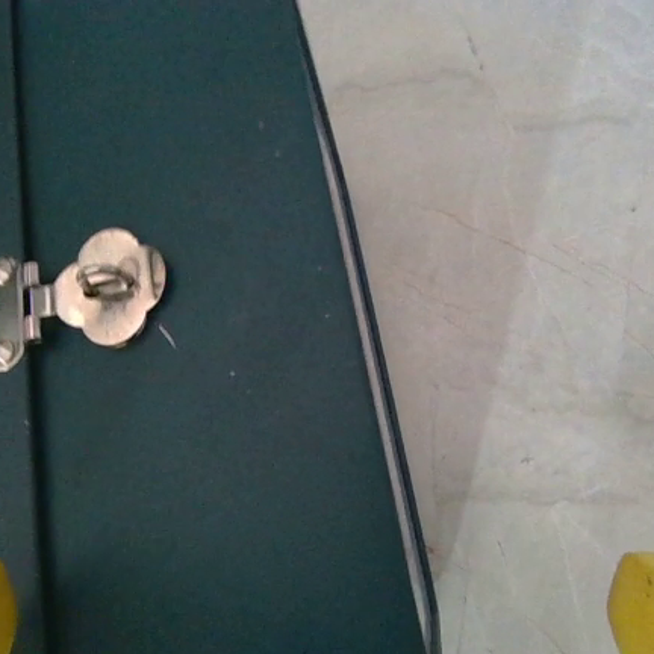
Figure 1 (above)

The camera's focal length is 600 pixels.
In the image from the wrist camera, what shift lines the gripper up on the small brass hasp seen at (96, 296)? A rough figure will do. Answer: 4 cm to the left and 4 cm up.
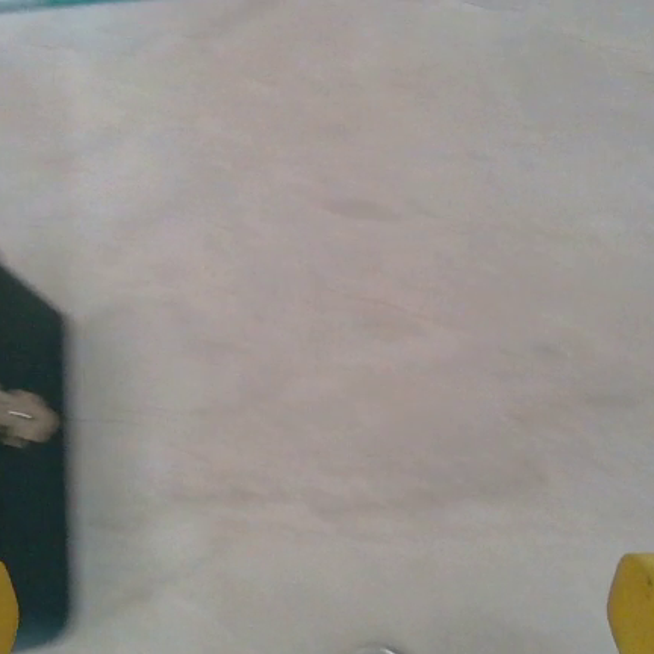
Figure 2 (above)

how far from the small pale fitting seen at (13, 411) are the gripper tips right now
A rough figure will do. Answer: Distance is 19 cm.
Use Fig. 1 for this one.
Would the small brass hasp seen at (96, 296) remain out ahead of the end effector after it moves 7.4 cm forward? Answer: no
